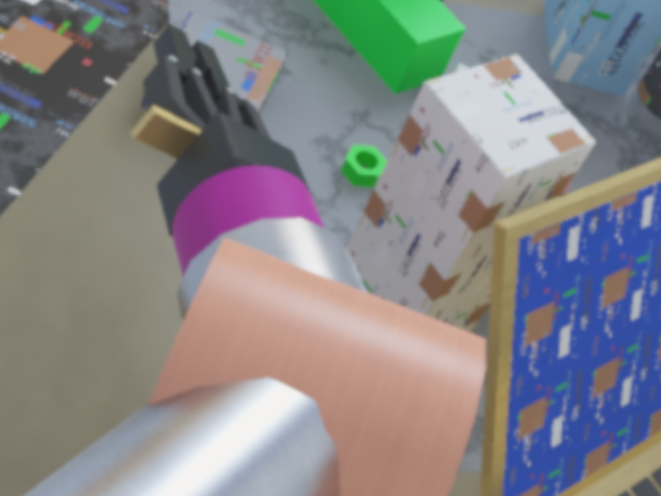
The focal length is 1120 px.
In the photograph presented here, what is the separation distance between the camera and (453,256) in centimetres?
56.5

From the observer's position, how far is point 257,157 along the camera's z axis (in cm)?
52.4

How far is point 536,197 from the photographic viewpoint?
1.841ft

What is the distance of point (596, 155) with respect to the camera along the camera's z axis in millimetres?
846

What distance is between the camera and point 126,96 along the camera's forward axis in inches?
29.58

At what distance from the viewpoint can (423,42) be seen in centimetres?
78.7

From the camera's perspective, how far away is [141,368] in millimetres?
635

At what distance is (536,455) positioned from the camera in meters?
0.60
